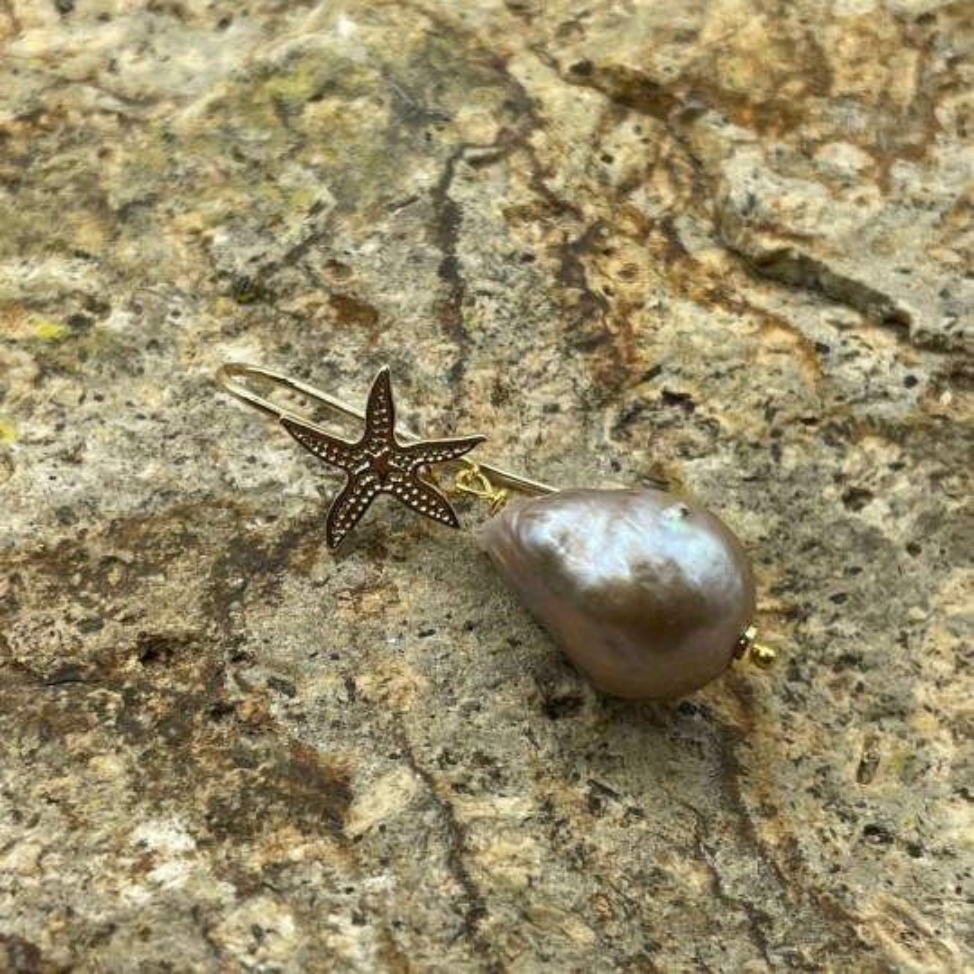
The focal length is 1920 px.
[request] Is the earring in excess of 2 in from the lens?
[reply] yes
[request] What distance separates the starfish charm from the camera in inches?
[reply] 4.9
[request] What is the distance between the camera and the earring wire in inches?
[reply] 5.0
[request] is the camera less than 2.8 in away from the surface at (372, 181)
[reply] no
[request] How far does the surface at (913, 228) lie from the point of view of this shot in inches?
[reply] 5.2
